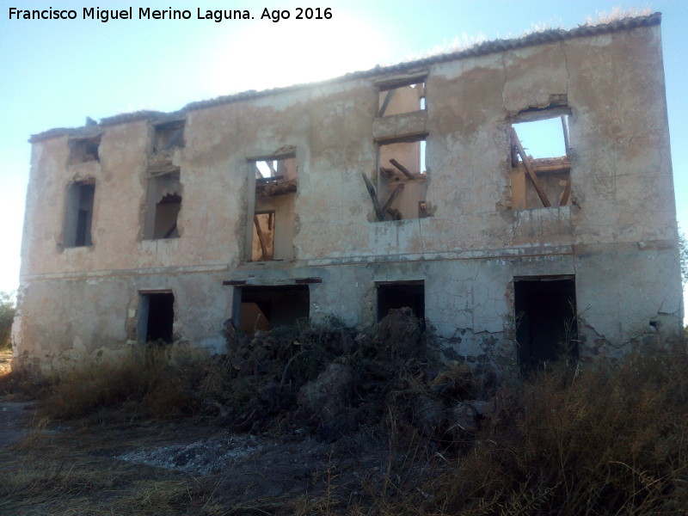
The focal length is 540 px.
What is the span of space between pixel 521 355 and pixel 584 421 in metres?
8.90

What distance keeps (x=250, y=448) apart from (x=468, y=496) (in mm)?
3799

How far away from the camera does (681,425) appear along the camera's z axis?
4016mm

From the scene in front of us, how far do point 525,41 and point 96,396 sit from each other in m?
10.7

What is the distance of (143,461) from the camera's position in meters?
6.84

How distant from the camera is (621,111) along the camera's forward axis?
9.77m

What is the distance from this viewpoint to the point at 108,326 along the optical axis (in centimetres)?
1362

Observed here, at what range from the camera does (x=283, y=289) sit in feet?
45.4

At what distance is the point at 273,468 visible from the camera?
6.14 meters

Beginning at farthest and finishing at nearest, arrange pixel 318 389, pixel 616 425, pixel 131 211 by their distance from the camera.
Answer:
1. pixel 131 211
2. pixel 318 389
3. pixel 616 425

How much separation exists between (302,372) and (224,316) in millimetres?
3587

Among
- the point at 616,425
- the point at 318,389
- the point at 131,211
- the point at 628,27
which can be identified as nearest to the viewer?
the point at 616,425

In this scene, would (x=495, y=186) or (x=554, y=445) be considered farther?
(x=495, y=186)

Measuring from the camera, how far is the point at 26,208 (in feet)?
51.2

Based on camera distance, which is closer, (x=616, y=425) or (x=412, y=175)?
(x=616, y=425)

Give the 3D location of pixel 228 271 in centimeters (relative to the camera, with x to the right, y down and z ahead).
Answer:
(-270, 31, 1257)

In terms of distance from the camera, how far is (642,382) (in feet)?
17.7

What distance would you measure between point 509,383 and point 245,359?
4.82m

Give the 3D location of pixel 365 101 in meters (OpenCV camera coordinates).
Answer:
(0.49, -3.47, 11.95)

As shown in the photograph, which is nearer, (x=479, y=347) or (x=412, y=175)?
(x=479, y=347)

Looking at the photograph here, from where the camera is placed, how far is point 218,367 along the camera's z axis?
1021 cm

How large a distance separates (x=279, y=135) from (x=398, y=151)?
15.4 ft

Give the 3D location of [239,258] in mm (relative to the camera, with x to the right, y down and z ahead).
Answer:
(-2437, 10, 12555)
